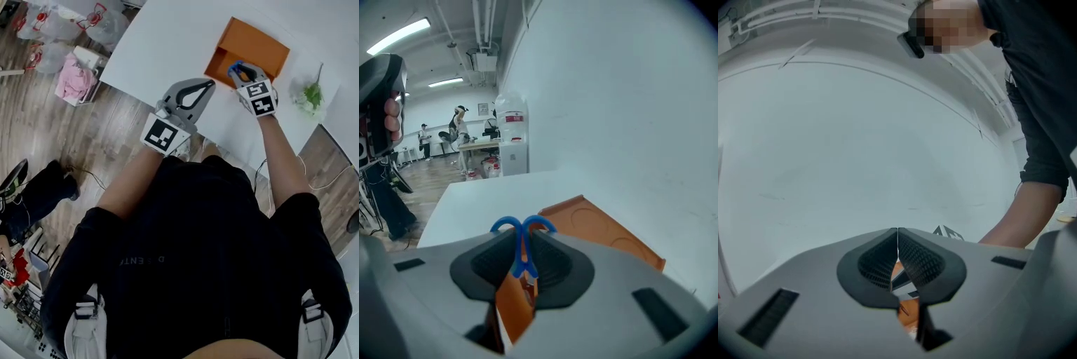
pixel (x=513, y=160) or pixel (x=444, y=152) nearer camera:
pixel (x=513, y=160)
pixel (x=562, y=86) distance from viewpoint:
44.3cm
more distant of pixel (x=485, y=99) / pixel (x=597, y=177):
pixel (x=485, y=99)
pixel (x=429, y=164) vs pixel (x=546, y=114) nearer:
pixel (x=546, y=114)
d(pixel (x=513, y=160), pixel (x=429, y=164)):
388.6cm
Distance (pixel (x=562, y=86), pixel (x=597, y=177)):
48.3cm
